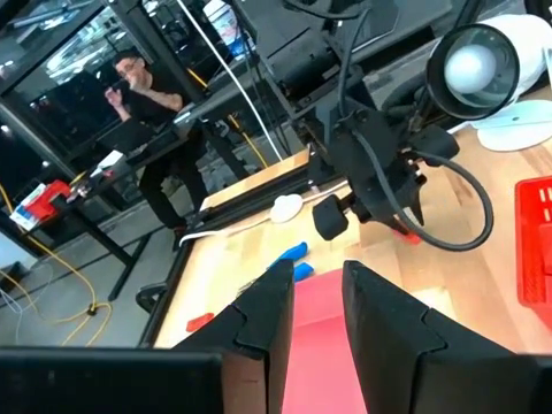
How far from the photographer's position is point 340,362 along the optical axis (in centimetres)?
41.9

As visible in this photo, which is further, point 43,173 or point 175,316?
point 43,173

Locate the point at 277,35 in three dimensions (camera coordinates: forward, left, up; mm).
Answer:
(399, -2, 184)

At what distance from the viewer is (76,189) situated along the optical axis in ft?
8.658

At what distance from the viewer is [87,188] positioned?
249.0 cm

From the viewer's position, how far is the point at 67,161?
3903mm

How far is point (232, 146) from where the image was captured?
289.5 cm

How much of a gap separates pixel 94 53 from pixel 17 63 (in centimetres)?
72.5

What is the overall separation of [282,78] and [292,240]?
326 mm

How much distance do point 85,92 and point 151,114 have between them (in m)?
1.592

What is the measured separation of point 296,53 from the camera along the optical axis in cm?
38.6

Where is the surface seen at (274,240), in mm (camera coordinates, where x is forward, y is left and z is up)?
(678, 3, -62)

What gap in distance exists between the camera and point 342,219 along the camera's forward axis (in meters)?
0.466

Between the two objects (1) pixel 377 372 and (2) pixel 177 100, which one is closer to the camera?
(1) pixel 377 372

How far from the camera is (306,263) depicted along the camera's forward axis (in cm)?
54.9

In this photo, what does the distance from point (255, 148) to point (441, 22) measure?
2.090 meters

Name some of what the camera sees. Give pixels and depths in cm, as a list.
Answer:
- person (146,98): 254.0 cm

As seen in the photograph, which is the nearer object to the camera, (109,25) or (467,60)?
(467,60)
